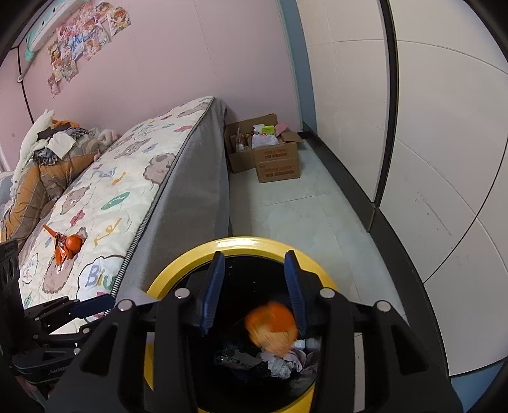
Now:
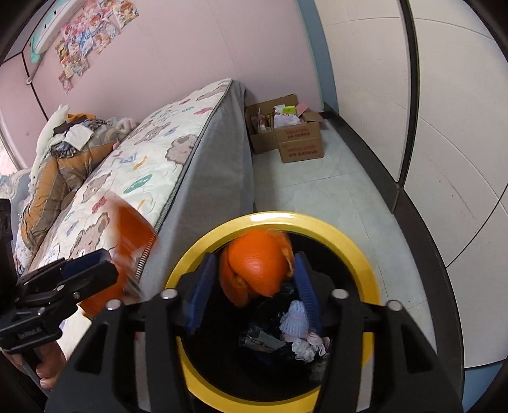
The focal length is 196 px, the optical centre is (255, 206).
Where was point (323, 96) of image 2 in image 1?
[302, 116]
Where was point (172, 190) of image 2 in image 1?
[148, 210]
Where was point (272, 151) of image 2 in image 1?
[250, 170]
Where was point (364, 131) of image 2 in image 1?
[341, 151]
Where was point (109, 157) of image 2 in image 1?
[89, 169]
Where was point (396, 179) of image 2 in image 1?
[372, 199]
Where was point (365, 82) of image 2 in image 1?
[344, 103]
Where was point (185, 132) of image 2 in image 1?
[164, 150]
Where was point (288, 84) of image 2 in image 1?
[268, 104]
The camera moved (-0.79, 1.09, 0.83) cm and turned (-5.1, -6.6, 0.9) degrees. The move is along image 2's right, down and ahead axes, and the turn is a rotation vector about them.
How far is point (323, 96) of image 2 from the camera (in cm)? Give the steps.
Same point in image 1: (302, 116)
Lens distortion: too large to triangulate
Depth ≈ 136.1 cm
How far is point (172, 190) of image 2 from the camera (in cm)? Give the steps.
Same point in image 1: (148, 210)
Lens distortion: too large to triangulate
Depth ≈ 39.9 cm
